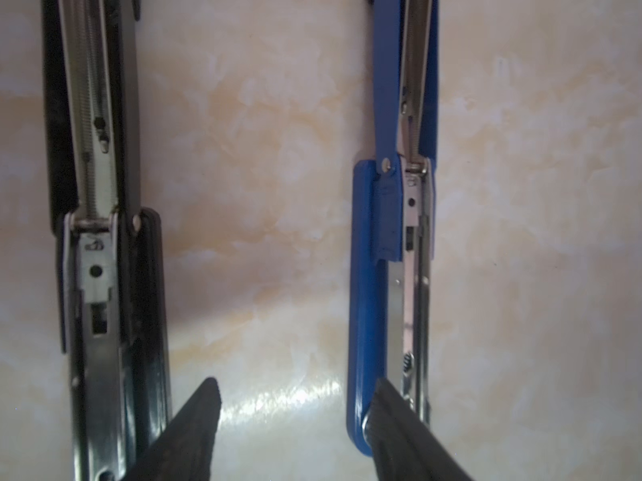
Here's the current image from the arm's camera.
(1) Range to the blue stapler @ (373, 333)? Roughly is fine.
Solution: 14 cm.
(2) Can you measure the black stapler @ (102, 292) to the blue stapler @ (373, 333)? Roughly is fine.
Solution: 12 cm.
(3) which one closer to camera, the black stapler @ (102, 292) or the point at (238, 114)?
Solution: The black stapler @ (102, 292).
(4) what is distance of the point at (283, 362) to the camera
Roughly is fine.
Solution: 14 cm.
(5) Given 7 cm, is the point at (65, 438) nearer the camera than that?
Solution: No.
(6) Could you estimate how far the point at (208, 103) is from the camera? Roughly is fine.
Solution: 12 cm.
